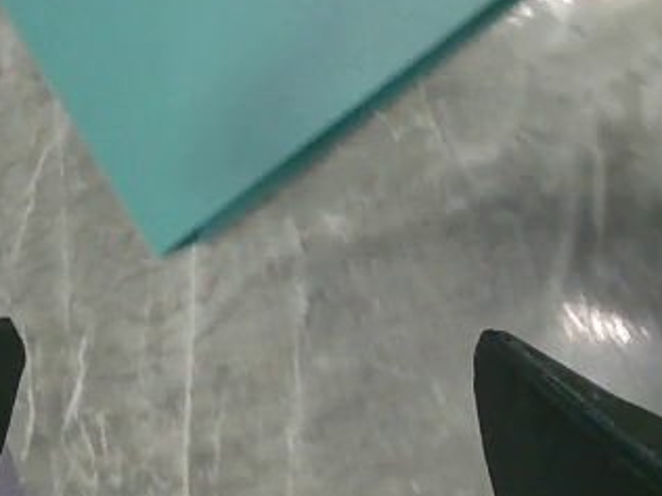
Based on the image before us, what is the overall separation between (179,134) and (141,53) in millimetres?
23

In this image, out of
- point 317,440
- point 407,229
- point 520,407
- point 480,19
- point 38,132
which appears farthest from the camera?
point 38,132

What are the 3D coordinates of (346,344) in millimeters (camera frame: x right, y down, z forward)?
(4, 25, 215)

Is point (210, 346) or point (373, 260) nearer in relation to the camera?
point (373, 260)

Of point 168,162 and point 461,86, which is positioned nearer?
point 461,86

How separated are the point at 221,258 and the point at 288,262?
22 millimetres

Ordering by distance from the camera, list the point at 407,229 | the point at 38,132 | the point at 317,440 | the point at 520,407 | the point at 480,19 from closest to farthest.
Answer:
the point at 520,407, the point at 480,19, the point at 407,229, the point at 317,440, the point at 38,132

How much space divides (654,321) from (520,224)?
0.112ft

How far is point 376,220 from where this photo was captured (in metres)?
0.20

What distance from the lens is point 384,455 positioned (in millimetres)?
219

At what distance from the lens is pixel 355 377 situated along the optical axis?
217mm

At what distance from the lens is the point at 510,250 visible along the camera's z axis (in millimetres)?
188

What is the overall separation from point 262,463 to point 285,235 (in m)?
0.07

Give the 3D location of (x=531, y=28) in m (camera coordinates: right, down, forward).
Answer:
(0.041, -0.046, 0.173)

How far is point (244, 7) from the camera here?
195 millimetres

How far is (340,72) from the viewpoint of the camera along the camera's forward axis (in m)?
0.19

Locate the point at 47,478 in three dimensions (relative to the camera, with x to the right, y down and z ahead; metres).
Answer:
(-0.104, 0.084, 0.293)

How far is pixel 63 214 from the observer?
25.4cm

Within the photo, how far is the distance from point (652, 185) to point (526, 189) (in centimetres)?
2.5

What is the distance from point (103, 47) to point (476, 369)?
0.423ft

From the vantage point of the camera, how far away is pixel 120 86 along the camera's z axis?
8.37 inches

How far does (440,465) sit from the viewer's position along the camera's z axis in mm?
211

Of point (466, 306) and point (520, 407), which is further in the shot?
point (466, 306)
